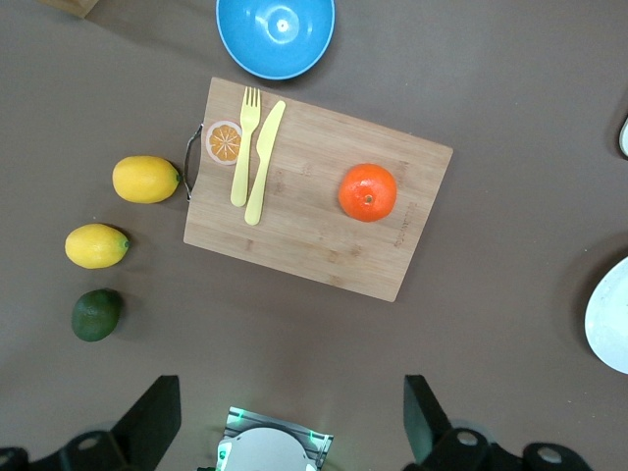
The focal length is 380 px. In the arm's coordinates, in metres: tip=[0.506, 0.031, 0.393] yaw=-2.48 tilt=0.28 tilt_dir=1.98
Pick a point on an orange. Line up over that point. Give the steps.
Orange: at (367, 193)
Spot straight below the gripper: (329, 186)
Error right in the image ≈ 0.049 m
Error up in the image ≈ 0.004 m
Image right, in the arm's axes = (cos(yaw), sin(yaw)) = (cos(-2.48), sin(-2.48)) = (-0.789, -0.614)
Image up, in the arm's axes = (-sin(yaw), cos(yaw)) = (0.614, -0.789)
Move = error right × image right + error up × image up = 0.049 × (-0.789, -0.614) + 0.004 × (0.614, -0.789) = (-0.036, -0.033) m
Goal = tip + move = (0.506, 0.031) + (-0.036, -0.033) = (0.470, -0.002) m
Length of the move = √((-0.036)² + (-0.033)²) = 0.049 m
Lined up already (within 0.02 m)? 0.049 ≥ 0.02, so no
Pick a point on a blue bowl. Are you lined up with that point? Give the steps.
Blue bowl: at (276, 38)
Spot straight below the gripper: (329, 186)
Error right in the image ≈ -0.066 m
Error up in the image ≈ 0.184 m
Image right, in the arm's axes = (cos(yaw), sin(yaw)) = (cos(-2.48), sin(-2.48)) = (-0.789, -0.614)
Image up, in the arm's axes = (-sin(yaw), cos(yaw)) = (0.614, -0.789)
Move = error right × image right + error up × image up = -0.066 × (-0.789, -0.614) + 0.184 × (0.614, -0.789) = (0.165, -0.105) m
Goal = tip + move = (0.506, 0.031) + (0.165, -0.105) = (0.671, -0.074) m
Length of the move = √(0.165² + (-0.105)²) = 0.196 m
Lined up (within 0.02 m)? 0.196 ≥ 0.02, so no
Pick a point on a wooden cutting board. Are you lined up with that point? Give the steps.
Wooden cutting board: at (304, 237)
Spot straight below the gripper: (329, 186)
Error right in the image ≈ -0.036 m
Error up in the image ≈ -0.076 m
Image right, in the arm's axes = (cos(yaw), sin(yaw)) = (cos(-2.48), sin(-2.48)) = (-0.789, -0.614)
Image up, in the arm's axes = (-sin(yaw), cos(yaw)) = (0.614, -0.789)
Move = error right × image right + error up × image up = -0.036 × (-0.789, -0.614) + (-0.076) × (0.614, -0.789) = (-0.018, 0.082) m
Goal = tip + move = (0.506, 0.031) + (-0.018, 0.082) = (0.488, 0.113) m
Length of the move = √((-0.018)² + 0.082²) = 0.084 m
Lined up (within 0.02 m)? 0.084 ≥ 0.02, so no
